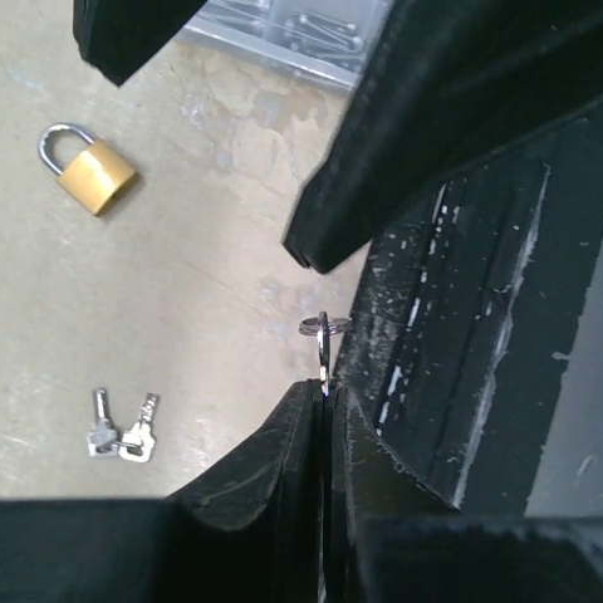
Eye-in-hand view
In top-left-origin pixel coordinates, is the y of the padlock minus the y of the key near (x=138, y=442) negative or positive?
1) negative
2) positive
1
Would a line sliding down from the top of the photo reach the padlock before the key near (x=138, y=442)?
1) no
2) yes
2
